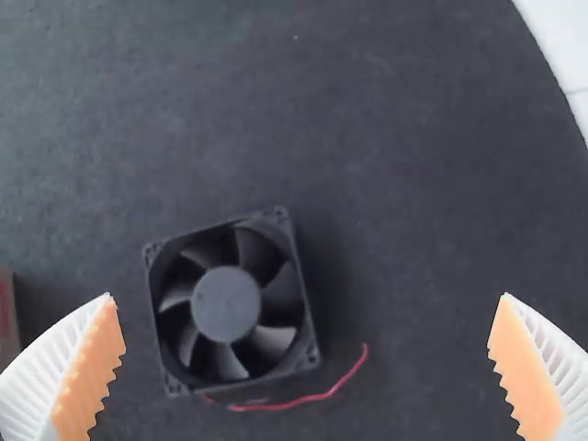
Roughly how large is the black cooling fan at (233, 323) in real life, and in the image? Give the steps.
Actual size ≈ 9.5 cm
Edges: (212, 227), (246, 383)
Size in the image = √((246 − 212)² + (383 − 227)²) = 160 px
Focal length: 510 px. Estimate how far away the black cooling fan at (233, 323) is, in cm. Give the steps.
Depth = focal length × actual size / size in the image = 510 × 9.5 / 160 = 30.3 cm
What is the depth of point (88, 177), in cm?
35.8
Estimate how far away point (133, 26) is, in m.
0.398
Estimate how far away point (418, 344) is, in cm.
29.4
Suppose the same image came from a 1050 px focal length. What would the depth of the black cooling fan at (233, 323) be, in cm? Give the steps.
Depth = focal length × actual size / size in the image = 1050 × 9.5 / 160 = 62.3 cm
